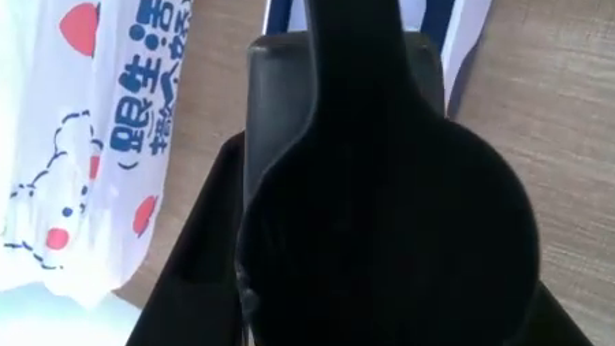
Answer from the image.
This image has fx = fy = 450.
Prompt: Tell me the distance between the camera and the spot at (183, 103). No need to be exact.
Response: about 32 centimeters

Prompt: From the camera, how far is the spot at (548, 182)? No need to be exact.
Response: about 22 centimeters

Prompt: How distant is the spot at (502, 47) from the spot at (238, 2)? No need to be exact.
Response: about 17 centimeters

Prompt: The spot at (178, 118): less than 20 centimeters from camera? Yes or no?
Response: no

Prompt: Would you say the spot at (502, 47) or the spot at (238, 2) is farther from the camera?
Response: the spot at (238, 2)

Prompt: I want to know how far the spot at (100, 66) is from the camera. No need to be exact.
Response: about 24 centimeters

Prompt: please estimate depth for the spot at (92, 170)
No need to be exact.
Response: about 25 centimeters

